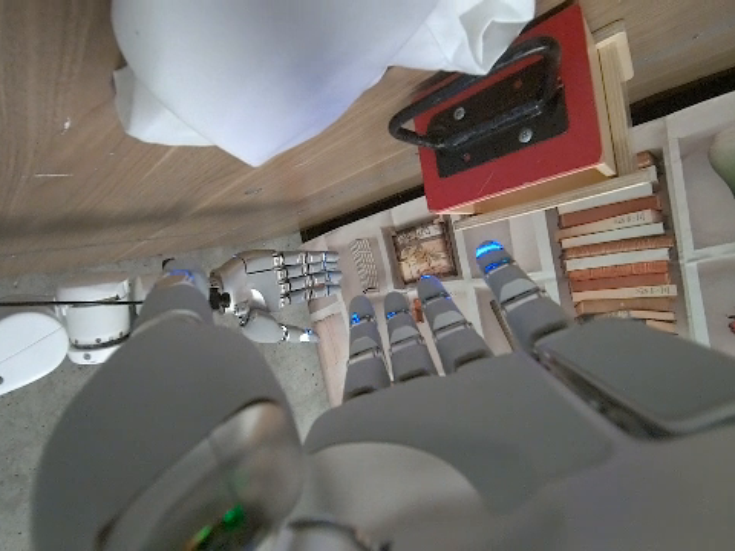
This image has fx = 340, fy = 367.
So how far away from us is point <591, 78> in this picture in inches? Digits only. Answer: 9.0
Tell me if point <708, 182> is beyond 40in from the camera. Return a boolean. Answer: False
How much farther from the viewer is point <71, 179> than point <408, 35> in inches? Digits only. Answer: 5.1
